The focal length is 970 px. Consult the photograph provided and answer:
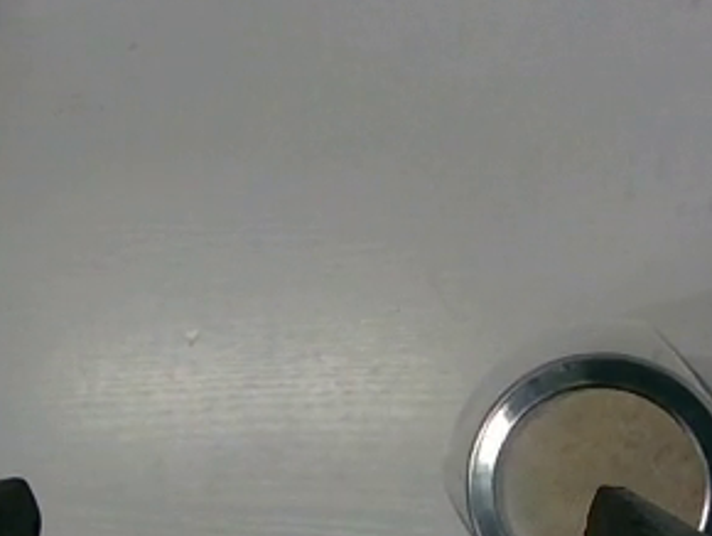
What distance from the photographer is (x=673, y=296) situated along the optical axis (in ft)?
1.132

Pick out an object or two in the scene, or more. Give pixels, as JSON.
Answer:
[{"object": "wide jar", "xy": [597, 483]}]

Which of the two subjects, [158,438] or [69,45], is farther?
[69,45]

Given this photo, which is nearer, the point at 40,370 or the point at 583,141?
the point at 583,141

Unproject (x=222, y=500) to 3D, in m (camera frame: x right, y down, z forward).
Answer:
(-0.054, 0.093, 0.378)

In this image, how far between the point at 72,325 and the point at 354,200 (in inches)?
5.33

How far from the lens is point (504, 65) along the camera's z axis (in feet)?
1.261

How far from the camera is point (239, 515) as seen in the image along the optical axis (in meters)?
0.375

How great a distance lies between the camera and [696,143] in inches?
13.99

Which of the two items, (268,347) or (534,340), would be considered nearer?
(534,340)

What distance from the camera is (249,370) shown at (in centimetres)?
38.8

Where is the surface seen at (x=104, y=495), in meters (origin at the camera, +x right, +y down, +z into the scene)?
(-0.105, 0.095, 0.395)

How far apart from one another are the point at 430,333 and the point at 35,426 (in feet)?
0.585

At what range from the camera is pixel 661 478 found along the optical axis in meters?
0.236

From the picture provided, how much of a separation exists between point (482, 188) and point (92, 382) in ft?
0.596

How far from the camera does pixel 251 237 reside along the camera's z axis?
1.315 ft

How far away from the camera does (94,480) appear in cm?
39.7

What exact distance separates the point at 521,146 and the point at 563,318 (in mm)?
68
